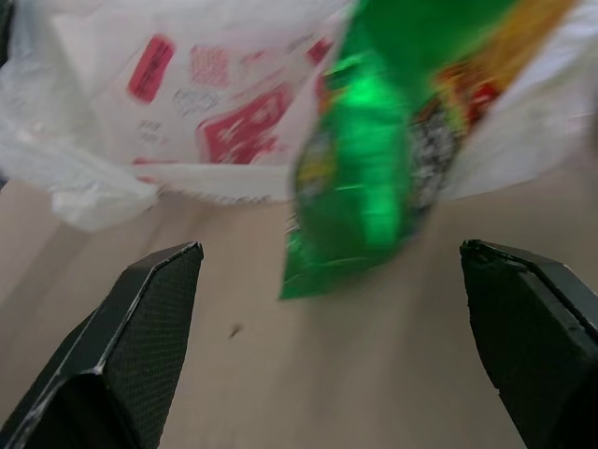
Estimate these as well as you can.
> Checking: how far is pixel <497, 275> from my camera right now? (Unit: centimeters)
It's about 8.0 centimeters away.
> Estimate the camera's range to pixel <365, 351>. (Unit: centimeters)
About 15.2 centimeters.
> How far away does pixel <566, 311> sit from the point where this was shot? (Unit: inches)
Depth: 2.5 inches.
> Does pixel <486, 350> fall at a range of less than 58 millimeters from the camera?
no
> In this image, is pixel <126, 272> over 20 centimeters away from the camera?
no
